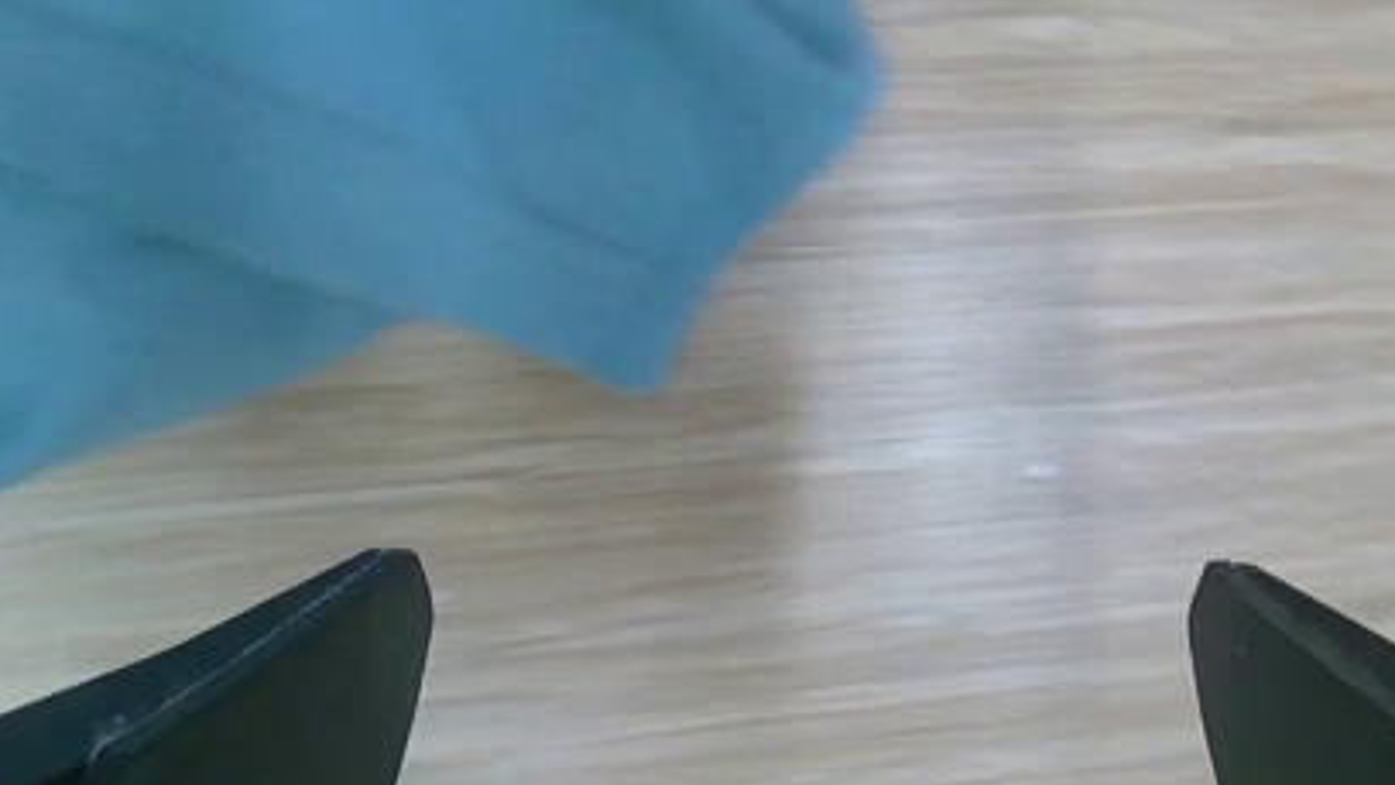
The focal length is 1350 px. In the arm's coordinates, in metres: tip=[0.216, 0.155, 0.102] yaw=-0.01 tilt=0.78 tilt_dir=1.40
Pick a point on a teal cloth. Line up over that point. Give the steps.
Teal cloth: pixel (221, 1)
Spot straight below the gripper: (729, 481)
Gap right in the picture ≈ -0.077 m
Gap up in the picture ≈ 0.075 m
Picture right, in the arm's axes = (cos(yaw), sin(yaw)) = (cos(-0.01), sin(-0.01)) = (1.000, -0.010)
Picture up, in the arm's axes = (-sin(yaw), cos(yaw)) = (0.010, 1.000)
Move = gap right × picture right + gap up × picture up = -0.077 × (1.000, -0.010) + 0.075 × (0.010, 1.000) = (-0.076, 0.076) m
Target = tip + move = (0.216, 0.155) + (-0.076, 0.076) = (0.140, 0.231) m
Length of the move = √((-0.076)² + 0.076²) = 0.107 m
Lined up to begin with (within 0.02 m)? 0.107 ≥ 0.02, so no
